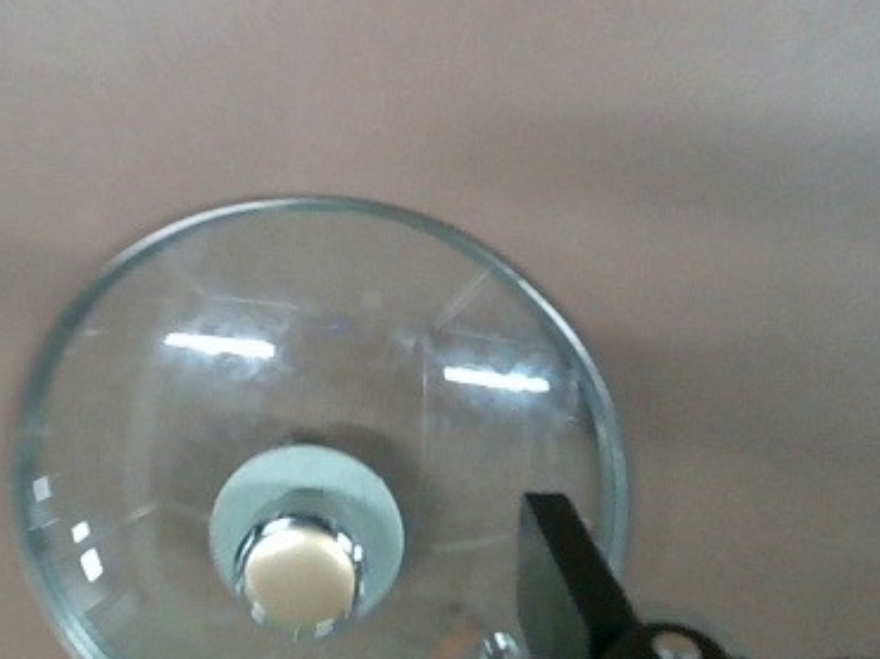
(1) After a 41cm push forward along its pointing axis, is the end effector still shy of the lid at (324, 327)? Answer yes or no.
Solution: No.
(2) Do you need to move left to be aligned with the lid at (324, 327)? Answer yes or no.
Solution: No.
